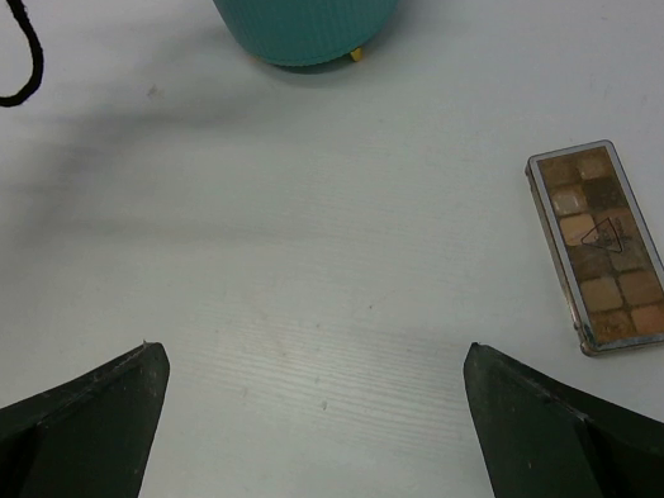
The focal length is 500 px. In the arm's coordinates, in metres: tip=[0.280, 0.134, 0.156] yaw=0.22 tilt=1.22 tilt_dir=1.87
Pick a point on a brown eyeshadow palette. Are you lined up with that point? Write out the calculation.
Brown eyeshadow palette: pixel (619, 293)
Where the gripper would land if lowered straight down: (378, 412)
Offset right in the image ~ 0.140 m
Offset up in the image ~ 0.061 m
Image right, in the arm's axes = (cos(yaw), sin(yaw)) = (cos(0.22), sin(0.22)) = (0.976, 0.218)
Image up, in the arm's axes = (-sin(yaw), cos(yaw)) = (-0.218, 0.976)
Move = offset right * image right + offset up * image up = 0.140 * (0.976, 0.218) + 0.061 * (-0.218, 0.976) = (0.123, 0.090) m
Goal = tip + move = (0.280, 0.134) + (0.123, 0.090) = (0.403, 0.224) m
Distance to move = sqrt(0.123**2 + 0.090**2) = 0.152 m
Lined up (within 0.02 m)? 0.152 >= 0.02, so no
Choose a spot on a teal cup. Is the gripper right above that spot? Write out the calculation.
Teal cup: pixel (287, 23)
Where the gripper would land if lowered straight down: (378, 412)
Offset right in the image ~ -0.043 m
Offset up in the image ~ 0.253 m
Image right, in the arm's axes = (cos(yaw), sin(yaw)) = (cos(0.22), sin(0.22)) = (0.976, 0.218)
Image up, in the arm's axes = (-sin(yaw), cos(yaw)) = (-0.218, 0.976)
Move = offset right * image right + offset up * image up = -0.043 * (0.976, 0.218) + 0.253 * (-0.218, 0.976) = (-0.097, 0.238) m
Goal = tip + move = (0.280, 0.134) + (-0.097, 0.238) = (0.183, 0.372) m
Distance to move = sqrt((-0.097)**2 + 0.238**2) = 0.257 m
Lined up (within 0.02 m)? 0.257 >= 0.02, so no
